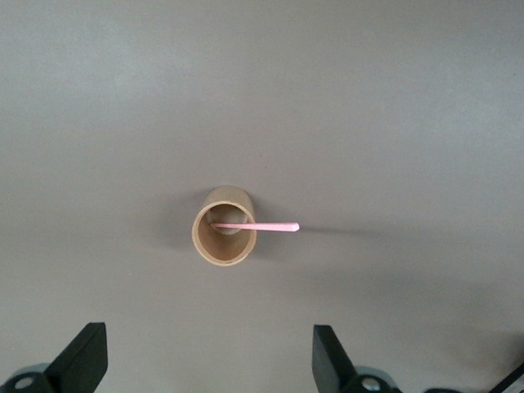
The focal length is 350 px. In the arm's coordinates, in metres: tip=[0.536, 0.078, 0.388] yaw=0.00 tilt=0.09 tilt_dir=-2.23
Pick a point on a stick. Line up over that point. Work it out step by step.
Stick: at (257, 226)
Spot straight below the gripper: (240, 196)
Offset right in the image ≈ 0.025 m
Offset up in the image ≈ -0.013 m
Image right, in the arm's axes = (cos(yaw), sin(yaw)) = (cos(0.00), sin(0.00)) = (1.000, 0.000)
Image up, in the arm's axes = (-sin(yaw), cos(yaw)) = (0.000, 1.000)
Move = offset right · image right + offset up · image up = 0.025 · (1.000, 0.000) + (-0.013) · (0.000, 1.000) = (0.025, -0.013) m
Target = tip + move = (0.536, 0.078) + (0.025, -0.013) = (0.561, 0.065) m
Distance to move = √(0.025² + (-0.013)²) = 0.028 m
Lined up to begin with (within 0.02 m)? 0.028 ≥ 0.02, so no
